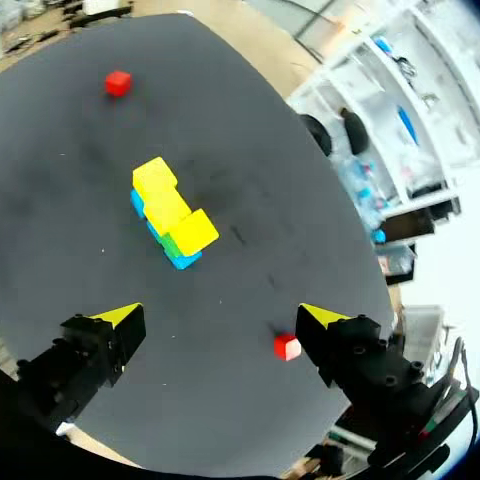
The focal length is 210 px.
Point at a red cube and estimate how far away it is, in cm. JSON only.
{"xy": [118, 80], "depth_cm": 23.0}
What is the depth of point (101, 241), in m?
0.22
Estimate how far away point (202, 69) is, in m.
0.33
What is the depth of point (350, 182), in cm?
109.9
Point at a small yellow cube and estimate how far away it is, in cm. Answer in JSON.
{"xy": [167, 209], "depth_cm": 17.3}
